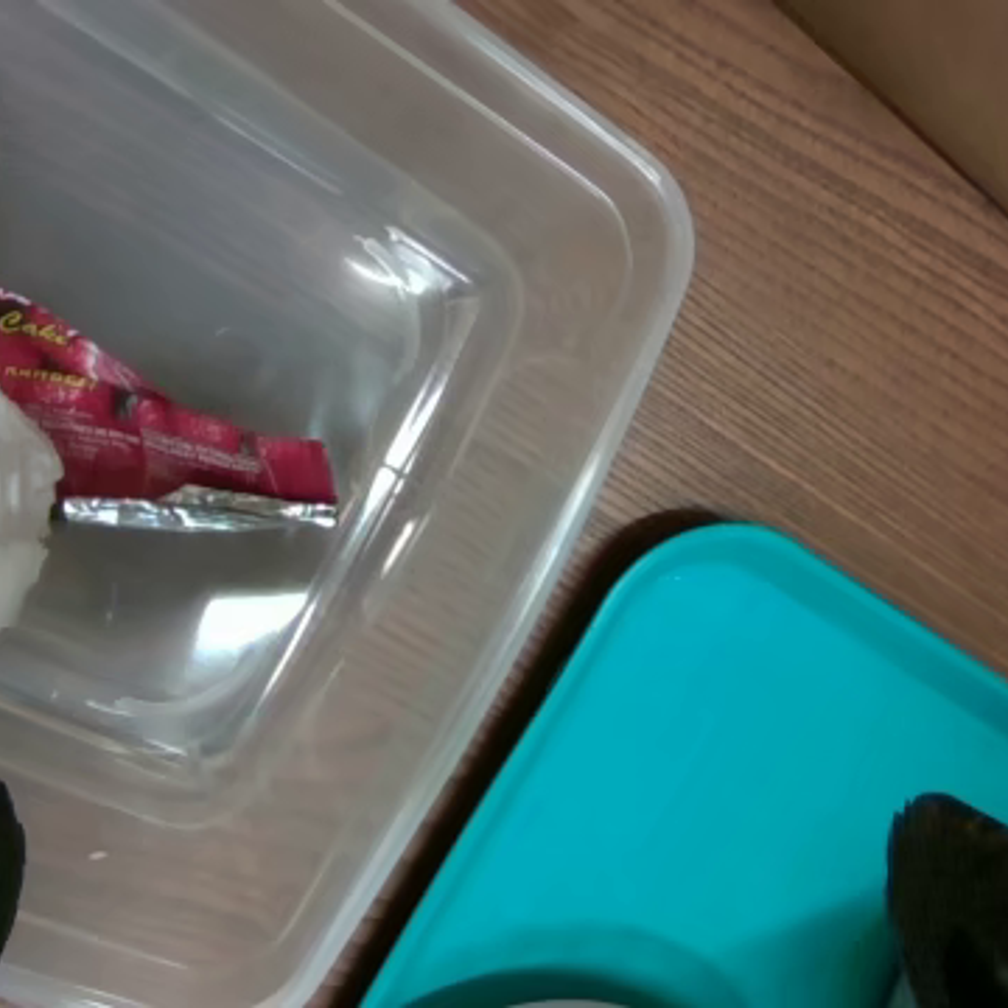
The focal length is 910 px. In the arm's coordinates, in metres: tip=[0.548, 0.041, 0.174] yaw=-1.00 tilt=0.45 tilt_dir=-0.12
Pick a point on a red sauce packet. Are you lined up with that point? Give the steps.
Red sauce packet: pixel (166, 471)
Spot straight below the gripper: (278, 557)
Gap right in the image ≈ -0.029 m
Gap up in the image ≈ 0.027 m
Image right, in the arm's axes = (cos(yaw), sin(yaw)) = (cos(-1.00), sin(-1.00)) = (0.540, -0.841)
Image up, in the arm's axes = (-sin(yaw), cos(yaw)) = (0.841, 0.540)
Move = gap right · image right + gap up · image up = -0.029 · (0.540, -0.841) + 0.027 · (0.841, 0.540) = (0.007, 0.039) m
Target = tip + move = (0.548, 0.041) + (0.007, 0.039) = (0.555, 0.080) m
Distance to move = √(0.007² + 0.039²) = 0.040 m
Lined up (within 0.02 m)? 0.040 ≥ 0.02, so no
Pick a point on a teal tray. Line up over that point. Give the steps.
Teal tray: pixel (665, 869)
Spot straight below the gripper: (278, 557)
Gap right in the image ≈ 0.128 m
Gap up in the image ≈ -0.114 m
Image right, in the arm's axes = (cos(yaw), sin(yaw)) = (cos(-1.00), sin(-1.00)) = (0.540, -0.841)
Image up, in the arm's axes = (-sin(yaw), cos(yaw)) = (0.841, 0.540)
Move = gap right · image right + gap up · image up = 0.128 · (0.540, -0.841) + (-0.114) · (0.841, 0.540) = (-0.027, -0.169) m
Target = tip + move = (0.548, 0.041) + (-0.027, -0.169) = (0.521, -0.128) m
Distance to move = √((-0.027)² + (-0.169)²) = 0.171 m
Lined up before the move (within 0.02 m)? 0.171 ≥ 0.02, so no
